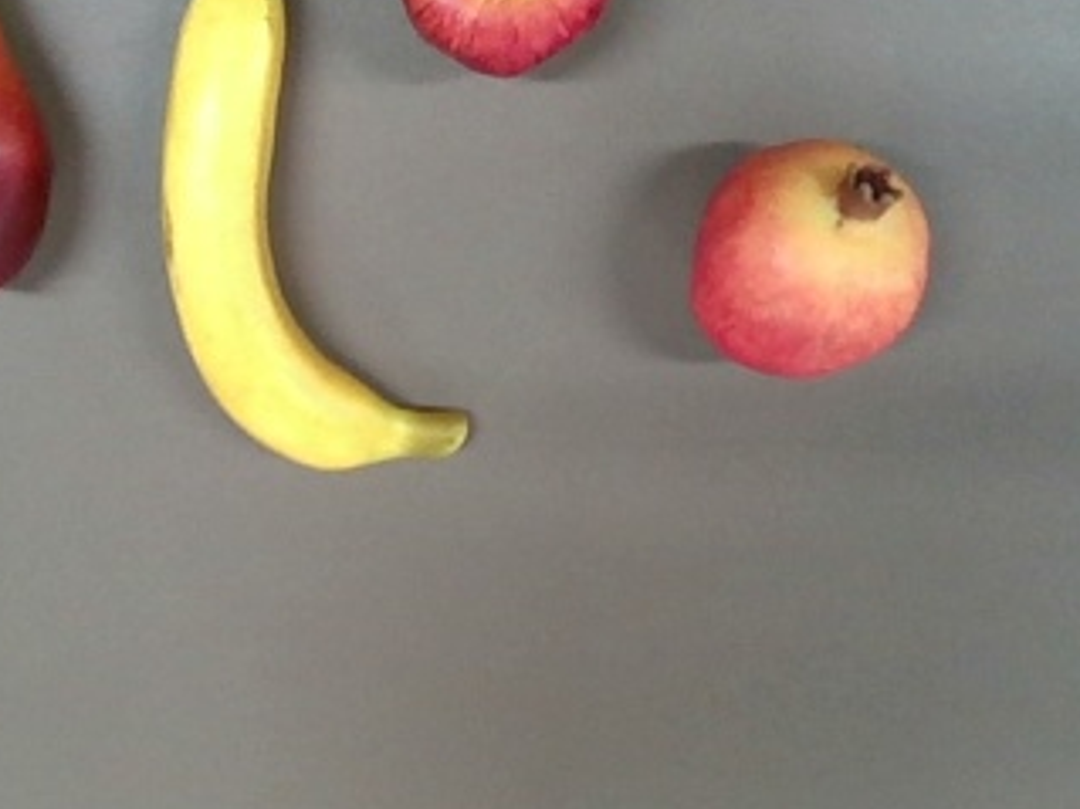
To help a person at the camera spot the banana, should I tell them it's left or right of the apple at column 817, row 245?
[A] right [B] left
[B]
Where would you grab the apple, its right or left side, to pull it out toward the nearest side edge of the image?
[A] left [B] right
[B]
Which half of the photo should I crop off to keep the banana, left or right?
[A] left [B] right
[B]
